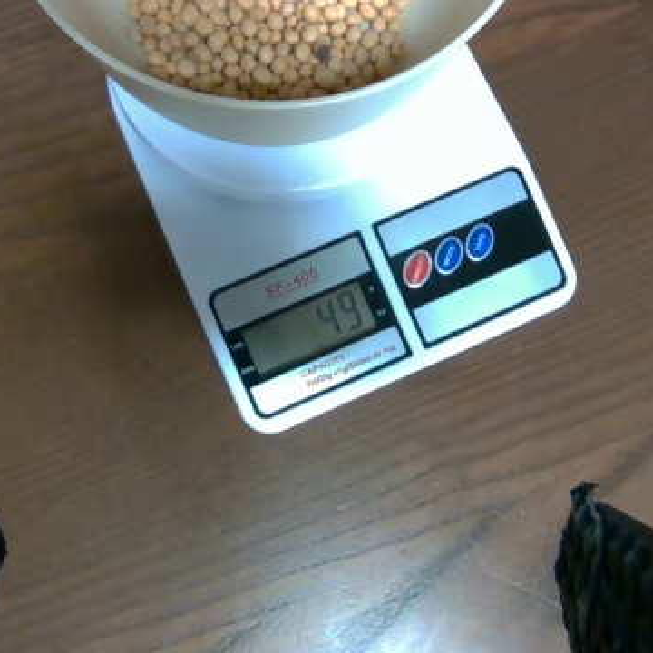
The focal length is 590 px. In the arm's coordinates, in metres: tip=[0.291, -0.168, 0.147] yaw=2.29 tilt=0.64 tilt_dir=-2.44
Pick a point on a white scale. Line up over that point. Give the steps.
White scale: pixel (370, 247)
Where the gripper would land: (275, 476)
Error right in the image: about 0.037 m
Error up in the image: about 0.094 m
Image right, in the arm's axes = (cos(yaw), sin(yaw)) = (cos(2.29), sin(2.29)) = (-0.659, 0.752)
Image up, in the arm's axes = (-sin(yaw), cos(yaw)) = (-0.752, -0.659)
Move = error right * image right + error up * image up = 0.037 * (-0.659, 0.752) + 0.094 * (-0.752, -0.659) = (-0.095, -0.034) m
New position = tip + move = (0.291, -0.168) + (-0.095, -0.034) = (0.196, -0.202) m
Length of the move = sqrt((-0.095)^2 + (-0.034)^2) = 0.101 m
Lined up already (within 0.02 m)? 0.101 >= 0.02, so no
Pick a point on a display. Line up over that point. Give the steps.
Display: pixel (334, 318)
Where the gripper would land: (275, 476)
Error right in the image: about 0.023 m
Error up in the image: about 0.065 m
Image right, in the arm's axes = (cos(yaw), sin(yaw)) = (cos(2.29), sin(2.29)) = (-0.659, 0.752)
Image up, in the arm's axes = (-sin(yaw), cos(yaw)) = (-0.752, -0.659)
Move = error right * image right + error up * image up = 0.023 * (-0.659, 0.752) + 0.065 * (-0.752, -0.659) = (-0.064, -0.026) m
New position = tip + move = (0.291, -0.168) + (-0.064, -0.026) = (0.227, -0.194) m
Length of the move = sqrt((-0.064)^2 + (-0.026)^2) = 0.069 m
Lined up already (within 0.02 m)? 0.069 >= 0.02, so no
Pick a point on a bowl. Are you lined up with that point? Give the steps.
Bowl: pixel (285, 118)
Where the gripper would land: (275, 476)
Error right in the image: about 0.001 m
Error up in the image: about 0.107 m
Image right, in the arm's axes = (cos(yaw), sin(yaw)) = (cos(2.29), sin(2.29)) = (-0.659, 0.752)
Image up, in the arm's axes = (-sin(yaw), cos(yaw)) = (-0.752, -0.659)
Move = error right * image right + error up * image up = 0.001 * (-0.659, 0.752) + 0.107 * (-0.752, -0.659) = (-0.081, -0.070) m
New position = tip + move = (0.291, -0.168) + (-0.081, -0.070) = (0.210, -0.238) m
Length of the move = sqrt((-0.081)^2 + (-0.070)^2) = 0.107 m
Lined up (within 0.02 m)? 0.107 >= 0.02, so no
